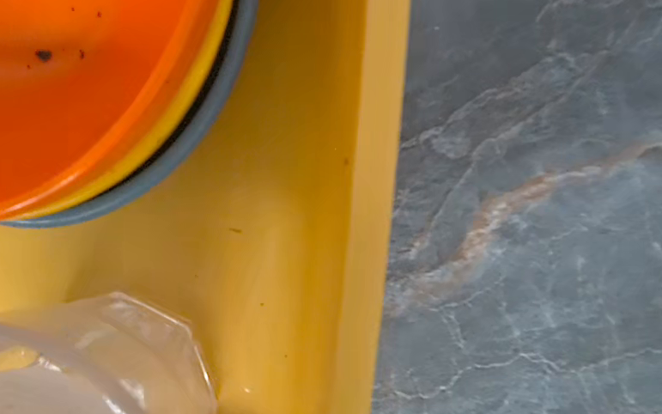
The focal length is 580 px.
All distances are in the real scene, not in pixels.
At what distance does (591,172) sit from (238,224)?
0.332 feet

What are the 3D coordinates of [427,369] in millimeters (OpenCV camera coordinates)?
(28, 48, 193)

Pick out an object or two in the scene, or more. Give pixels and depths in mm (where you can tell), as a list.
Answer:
- plastic bin (362, 220): 118 mm
- clear cup (137, 345)

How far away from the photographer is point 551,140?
0.196 meters

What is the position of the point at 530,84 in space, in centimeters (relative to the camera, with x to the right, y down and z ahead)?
(5.3, -3.1, 19.6)

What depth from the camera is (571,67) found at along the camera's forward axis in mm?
197

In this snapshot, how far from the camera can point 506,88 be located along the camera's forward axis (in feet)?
0.641

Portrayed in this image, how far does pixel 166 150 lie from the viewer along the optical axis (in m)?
0.140

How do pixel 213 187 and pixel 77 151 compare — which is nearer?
pixel 77 151

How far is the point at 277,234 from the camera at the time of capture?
0.184 m

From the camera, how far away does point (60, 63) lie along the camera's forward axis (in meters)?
0.143

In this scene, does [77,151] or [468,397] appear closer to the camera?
[77,151]

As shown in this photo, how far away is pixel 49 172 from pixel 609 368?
171 millimetres

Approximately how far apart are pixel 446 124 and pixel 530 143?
2.4cm

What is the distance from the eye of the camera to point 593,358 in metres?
0.197

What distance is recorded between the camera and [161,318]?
0.588 ft
